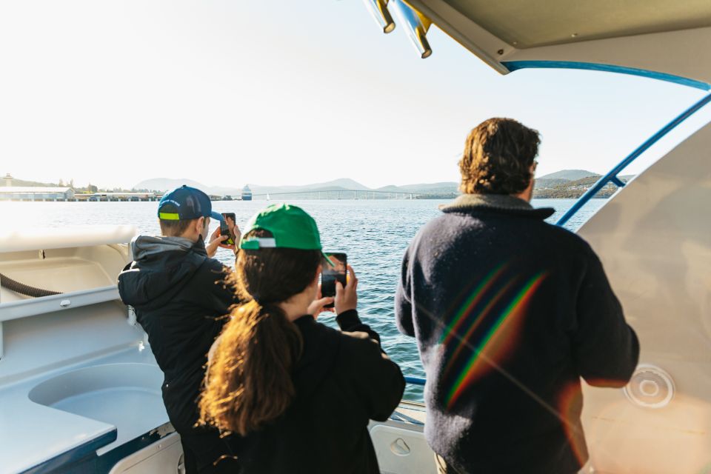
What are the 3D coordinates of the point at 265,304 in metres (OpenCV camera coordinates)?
(-0.22, 0.16, 1.11)

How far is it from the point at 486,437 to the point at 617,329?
429 mm

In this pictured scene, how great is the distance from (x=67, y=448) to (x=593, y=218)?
238 cm

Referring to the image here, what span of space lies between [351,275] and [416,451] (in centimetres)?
146

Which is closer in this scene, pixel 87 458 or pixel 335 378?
pixel 335 378

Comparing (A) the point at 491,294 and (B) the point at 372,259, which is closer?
(A) the point at 491,294

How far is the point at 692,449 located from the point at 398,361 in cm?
544

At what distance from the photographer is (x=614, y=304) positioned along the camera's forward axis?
3.72 ft

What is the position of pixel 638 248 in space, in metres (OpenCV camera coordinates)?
(1.12, 0.05, 1.83)

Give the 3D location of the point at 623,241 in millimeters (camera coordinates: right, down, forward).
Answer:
(1084, 16, 1854)

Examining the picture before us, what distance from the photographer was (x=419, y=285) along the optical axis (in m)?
1.34

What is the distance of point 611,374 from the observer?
1.16 m

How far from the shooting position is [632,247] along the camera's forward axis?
6.04 ft

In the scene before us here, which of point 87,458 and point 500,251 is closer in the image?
point 500,251

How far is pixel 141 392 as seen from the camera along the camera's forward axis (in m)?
3.02

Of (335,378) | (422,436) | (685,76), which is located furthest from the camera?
(422,436)

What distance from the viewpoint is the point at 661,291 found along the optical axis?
1.79 m

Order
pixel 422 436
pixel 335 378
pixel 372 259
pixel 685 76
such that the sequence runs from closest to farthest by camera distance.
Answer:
pixel 335 378
pixel 685 76
pixel 422 436
pixel 372 259

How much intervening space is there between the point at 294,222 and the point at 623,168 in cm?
147

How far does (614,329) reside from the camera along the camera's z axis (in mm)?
1120

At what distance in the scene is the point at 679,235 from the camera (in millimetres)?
1761

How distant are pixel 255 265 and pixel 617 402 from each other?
1.61 meters

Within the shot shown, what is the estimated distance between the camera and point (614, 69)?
1996 millimetres
